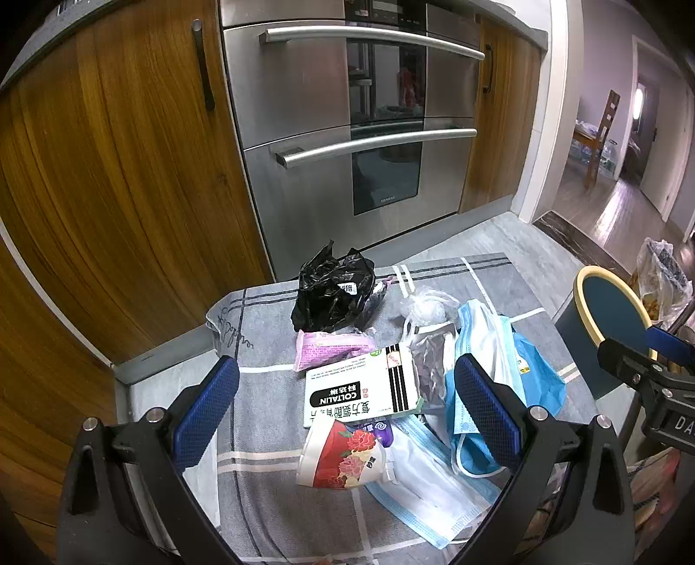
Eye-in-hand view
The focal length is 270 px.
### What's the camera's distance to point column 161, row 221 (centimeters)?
Close to 35.0 centimetres.

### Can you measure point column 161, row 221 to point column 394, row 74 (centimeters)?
~48.8 centimetres

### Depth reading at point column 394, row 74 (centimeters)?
Roughly 38.1 centimetres.

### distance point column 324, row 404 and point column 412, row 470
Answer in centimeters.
About 12.0 centimetres, straight-line.

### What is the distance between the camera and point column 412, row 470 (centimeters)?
22.5 centimetres or so.

